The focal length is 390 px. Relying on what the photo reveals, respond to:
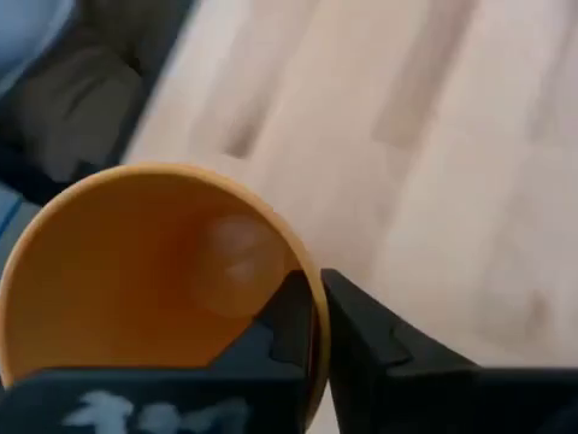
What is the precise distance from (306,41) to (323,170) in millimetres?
87

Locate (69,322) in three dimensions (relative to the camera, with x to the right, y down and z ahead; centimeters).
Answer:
(-6.7, 3.2, 11.5)

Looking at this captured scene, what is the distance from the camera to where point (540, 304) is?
173mm

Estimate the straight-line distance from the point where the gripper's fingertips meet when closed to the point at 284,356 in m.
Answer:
0.050

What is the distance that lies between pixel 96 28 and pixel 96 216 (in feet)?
2.026

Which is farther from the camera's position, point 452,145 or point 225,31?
point 225,31

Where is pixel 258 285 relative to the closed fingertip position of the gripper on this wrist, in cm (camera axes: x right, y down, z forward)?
(-1.9, 0.8, 4.7)

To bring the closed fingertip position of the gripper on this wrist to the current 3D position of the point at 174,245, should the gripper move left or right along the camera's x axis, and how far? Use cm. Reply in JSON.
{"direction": "left", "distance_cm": 5.2}

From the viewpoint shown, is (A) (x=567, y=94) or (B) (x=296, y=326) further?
(A) (x=567, y=94)

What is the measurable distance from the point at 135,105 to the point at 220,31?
3.26 inches

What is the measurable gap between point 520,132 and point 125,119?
0.837 ft

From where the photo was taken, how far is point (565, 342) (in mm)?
166

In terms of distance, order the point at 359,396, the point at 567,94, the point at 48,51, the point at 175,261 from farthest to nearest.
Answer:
the point at 48,51, the point at 567,94, the point at 175,261, the point at 359,396

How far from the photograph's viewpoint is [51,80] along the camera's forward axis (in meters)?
0.561

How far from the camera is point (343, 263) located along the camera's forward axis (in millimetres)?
206

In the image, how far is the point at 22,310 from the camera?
99mm

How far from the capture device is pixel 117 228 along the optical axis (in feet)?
0.394

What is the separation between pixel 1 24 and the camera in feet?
1.657

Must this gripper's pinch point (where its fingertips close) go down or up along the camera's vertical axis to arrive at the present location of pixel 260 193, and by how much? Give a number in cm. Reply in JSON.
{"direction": "up", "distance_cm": 3.3}

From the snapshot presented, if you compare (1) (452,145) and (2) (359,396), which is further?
(1) (452,145)

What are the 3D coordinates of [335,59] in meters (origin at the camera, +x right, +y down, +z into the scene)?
(0.027, -0.094, 0.235)

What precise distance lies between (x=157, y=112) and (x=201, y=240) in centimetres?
15.7

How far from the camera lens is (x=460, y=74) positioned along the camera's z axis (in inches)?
8.13

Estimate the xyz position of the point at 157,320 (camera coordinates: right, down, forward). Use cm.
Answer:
(-5.0, 3.9, 14.5)

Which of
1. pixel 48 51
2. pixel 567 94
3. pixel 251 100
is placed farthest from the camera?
pixel 48 51

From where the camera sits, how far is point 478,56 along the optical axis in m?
0.205

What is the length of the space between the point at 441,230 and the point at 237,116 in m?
0.142
